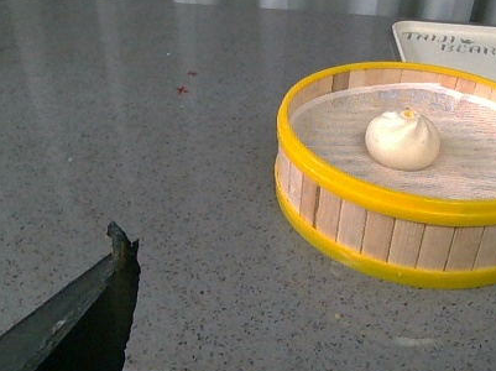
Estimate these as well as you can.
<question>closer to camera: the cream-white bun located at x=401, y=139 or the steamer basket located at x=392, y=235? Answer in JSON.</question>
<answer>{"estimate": "steamer basket"}</answer>
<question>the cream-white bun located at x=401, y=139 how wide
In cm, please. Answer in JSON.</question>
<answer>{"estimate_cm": 5.6}</answer>
